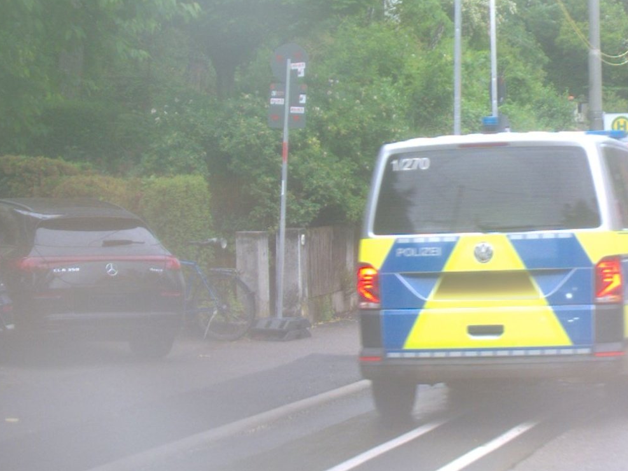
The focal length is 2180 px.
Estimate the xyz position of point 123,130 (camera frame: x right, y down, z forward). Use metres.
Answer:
(-2.46, -1.34, 28.10)

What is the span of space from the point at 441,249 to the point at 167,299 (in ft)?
19.2

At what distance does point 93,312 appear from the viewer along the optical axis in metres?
19.1

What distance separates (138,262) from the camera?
19.2 meters

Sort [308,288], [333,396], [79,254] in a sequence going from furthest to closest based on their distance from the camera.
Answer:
[308,288], [79,254], [333,396]

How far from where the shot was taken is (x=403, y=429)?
547 inches

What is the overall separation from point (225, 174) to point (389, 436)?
11.5 meters

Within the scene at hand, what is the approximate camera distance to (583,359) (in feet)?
45.1

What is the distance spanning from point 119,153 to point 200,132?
2591 millimetres

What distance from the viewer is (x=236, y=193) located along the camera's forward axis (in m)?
26.4

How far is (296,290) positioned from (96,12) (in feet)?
24.9

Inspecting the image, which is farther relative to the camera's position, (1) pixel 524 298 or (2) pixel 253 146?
(2) pixel 253 146

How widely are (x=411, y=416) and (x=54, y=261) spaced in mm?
5957

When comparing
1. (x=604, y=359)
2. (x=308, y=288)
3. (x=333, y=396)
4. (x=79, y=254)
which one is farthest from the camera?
(x=308, y=288)

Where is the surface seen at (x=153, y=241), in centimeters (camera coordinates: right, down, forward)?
(-142, 5, 1934)

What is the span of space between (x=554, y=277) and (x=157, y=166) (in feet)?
39.8

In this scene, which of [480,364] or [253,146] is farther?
[253,146]

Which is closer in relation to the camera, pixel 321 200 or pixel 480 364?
pixel 480 364

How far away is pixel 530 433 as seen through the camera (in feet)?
46.0

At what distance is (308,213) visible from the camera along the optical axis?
25.0 m

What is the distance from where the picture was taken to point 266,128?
24.9 metres

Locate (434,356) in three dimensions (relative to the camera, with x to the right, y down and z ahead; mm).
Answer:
(773, 769, 13920)

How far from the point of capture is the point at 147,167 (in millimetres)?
27444
